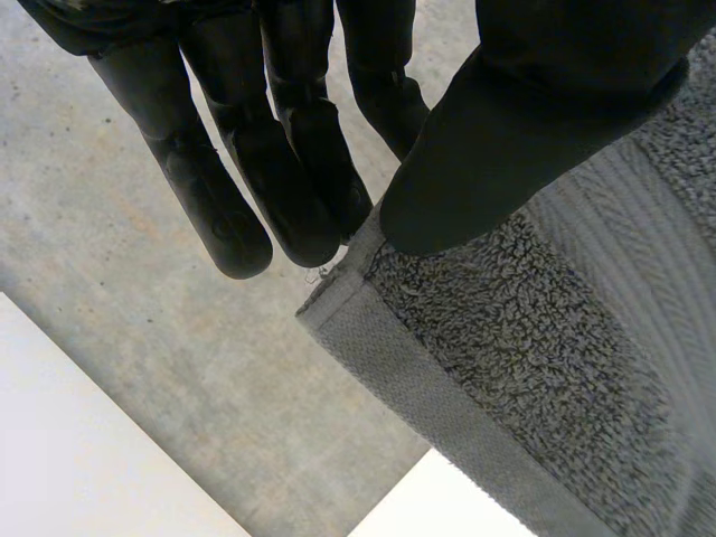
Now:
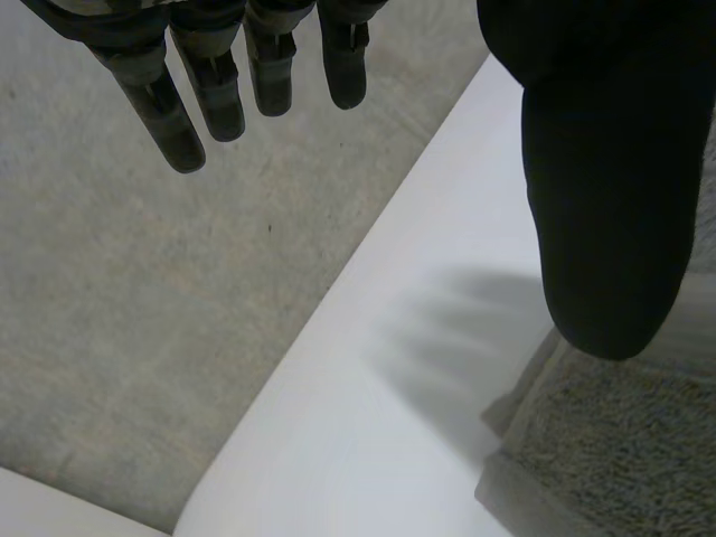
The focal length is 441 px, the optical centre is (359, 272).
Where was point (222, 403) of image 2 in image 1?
[358, 497]
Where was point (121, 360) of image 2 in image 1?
[302, 451]
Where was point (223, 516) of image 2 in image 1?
out of view
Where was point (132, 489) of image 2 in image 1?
out of view
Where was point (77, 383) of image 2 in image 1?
[273, 460]
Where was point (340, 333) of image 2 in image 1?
[460, 473]
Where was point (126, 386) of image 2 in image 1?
[301, 469]
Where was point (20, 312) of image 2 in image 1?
[253, 406]
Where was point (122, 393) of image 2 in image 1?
[297, 473]
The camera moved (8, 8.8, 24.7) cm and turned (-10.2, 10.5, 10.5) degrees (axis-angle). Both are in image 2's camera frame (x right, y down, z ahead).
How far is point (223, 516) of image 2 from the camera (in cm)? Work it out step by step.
Same point in image 1: out of view, so can't triangulate
Depth ≈ 38.7 cm
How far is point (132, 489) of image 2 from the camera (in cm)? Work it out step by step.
Same point in image 1: out of view, so can't triangulate
Depth ≈ 49.2 cm
